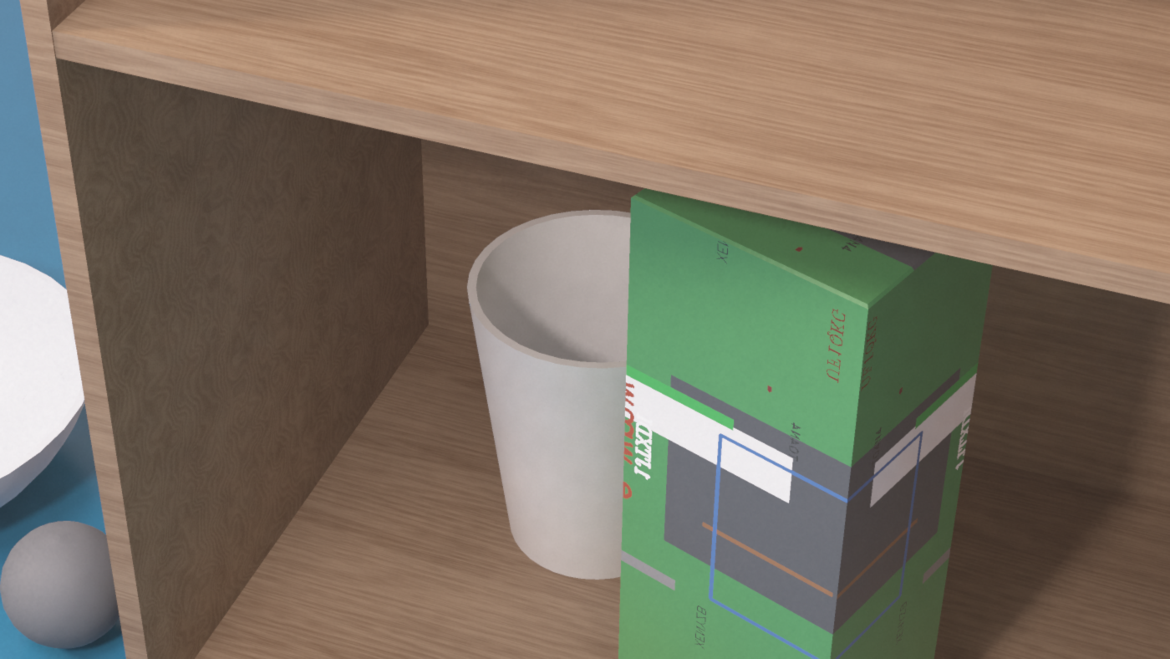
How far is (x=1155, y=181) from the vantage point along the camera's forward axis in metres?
0.554

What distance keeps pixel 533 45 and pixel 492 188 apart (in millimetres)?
280

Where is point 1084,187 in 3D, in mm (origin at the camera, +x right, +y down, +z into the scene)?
(120, -34, 552)

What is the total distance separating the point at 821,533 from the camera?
0.648 meters

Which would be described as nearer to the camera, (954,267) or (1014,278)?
(954,267)

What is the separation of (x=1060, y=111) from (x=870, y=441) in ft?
0.355

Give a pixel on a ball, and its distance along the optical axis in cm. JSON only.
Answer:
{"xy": [60, 585], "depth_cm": 77.3}

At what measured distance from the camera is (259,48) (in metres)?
0.599

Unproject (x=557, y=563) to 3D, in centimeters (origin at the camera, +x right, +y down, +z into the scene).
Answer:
(-1.0, 8.3, 81.7)

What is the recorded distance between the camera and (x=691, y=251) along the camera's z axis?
62.6 centimetres

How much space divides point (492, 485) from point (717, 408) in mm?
221

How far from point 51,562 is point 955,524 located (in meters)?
0.323

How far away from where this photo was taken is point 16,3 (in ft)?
3.763

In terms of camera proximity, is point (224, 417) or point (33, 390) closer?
point (224, 417)

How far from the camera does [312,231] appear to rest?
2.621ft

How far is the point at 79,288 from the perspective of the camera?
25.90 inches

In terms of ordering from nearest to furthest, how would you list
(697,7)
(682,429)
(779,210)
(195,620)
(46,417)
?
(779,210) → (697,7) → (682,429) → (195,620) → (46,417)

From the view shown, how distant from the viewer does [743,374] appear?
63.7cm
